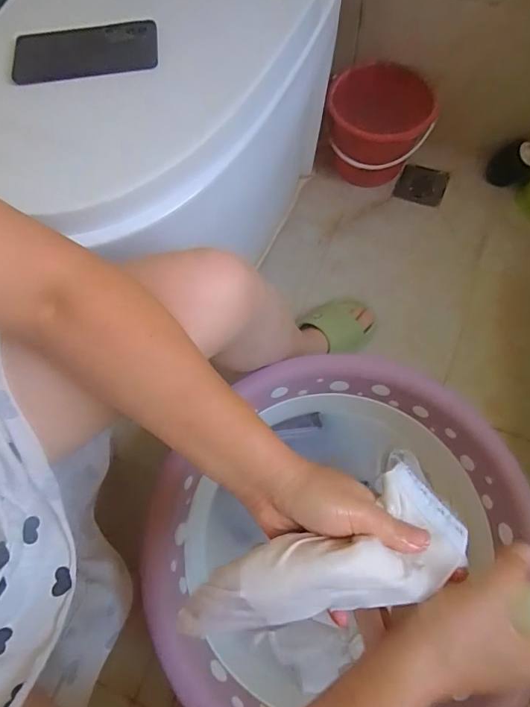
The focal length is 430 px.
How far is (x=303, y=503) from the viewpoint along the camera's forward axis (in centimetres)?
28.0

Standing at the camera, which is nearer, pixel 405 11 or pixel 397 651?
pixel 397 651

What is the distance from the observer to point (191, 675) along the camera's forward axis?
50.6 centimetres

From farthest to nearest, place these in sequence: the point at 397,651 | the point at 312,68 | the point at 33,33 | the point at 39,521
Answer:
the point at 312,68
the point at 33,33
the point at 39,521
the point at 397,651

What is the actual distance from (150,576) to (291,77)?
0.663m

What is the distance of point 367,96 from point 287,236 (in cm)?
30.8

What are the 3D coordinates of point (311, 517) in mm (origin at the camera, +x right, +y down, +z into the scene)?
(31, 109, 281)

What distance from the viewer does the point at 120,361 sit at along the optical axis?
0.930 ft

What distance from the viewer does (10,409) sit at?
363mm

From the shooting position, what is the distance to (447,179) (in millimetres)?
965

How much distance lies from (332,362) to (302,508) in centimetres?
35.5

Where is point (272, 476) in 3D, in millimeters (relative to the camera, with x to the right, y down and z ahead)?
(5, 83, 285)

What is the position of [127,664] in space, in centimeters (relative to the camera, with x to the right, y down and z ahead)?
(-20.9, 47.6, 65.1)

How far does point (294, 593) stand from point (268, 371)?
37.8cm

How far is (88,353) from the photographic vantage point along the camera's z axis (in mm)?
288

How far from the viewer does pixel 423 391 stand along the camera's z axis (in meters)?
0.583

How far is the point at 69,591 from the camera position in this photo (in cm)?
41.2

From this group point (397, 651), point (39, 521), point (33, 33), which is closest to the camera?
point (397, 651)

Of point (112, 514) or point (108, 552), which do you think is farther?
point (112, 514)

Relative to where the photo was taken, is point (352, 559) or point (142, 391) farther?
point (142, 391)

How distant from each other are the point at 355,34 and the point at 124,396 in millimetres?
916

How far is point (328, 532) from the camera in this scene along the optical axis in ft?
0.926

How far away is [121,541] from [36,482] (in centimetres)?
40.8
